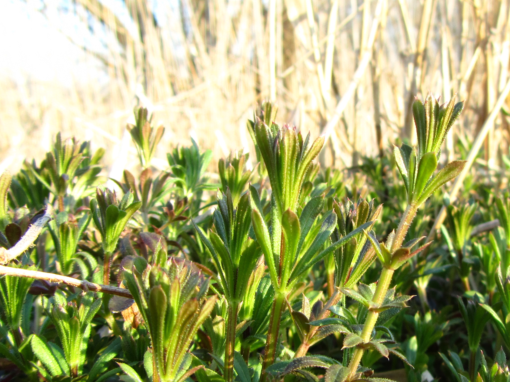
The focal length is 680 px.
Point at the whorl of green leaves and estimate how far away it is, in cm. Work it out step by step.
Location: (169, 306)
Endpoints: (162, 241), (175, 378)
Span in the image = sqrt((175 - 162)**2 + (378 - 241)**2) = 138 px
Actual span ~ 3.7 cm
Distance from the camera = focal length * actual span / span in the image = 680 * 3.7 / 138 = 18.2 cm
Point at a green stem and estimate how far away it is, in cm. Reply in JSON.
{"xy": [372, 309], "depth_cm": 19.2}
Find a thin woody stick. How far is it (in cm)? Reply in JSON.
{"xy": [60, 280], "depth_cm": 22.5}
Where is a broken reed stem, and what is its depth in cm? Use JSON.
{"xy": [486, 128], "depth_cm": 40.9}
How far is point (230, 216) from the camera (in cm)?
20.9
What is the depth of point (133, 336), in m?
0.25
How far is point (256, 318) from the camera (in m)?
0.24
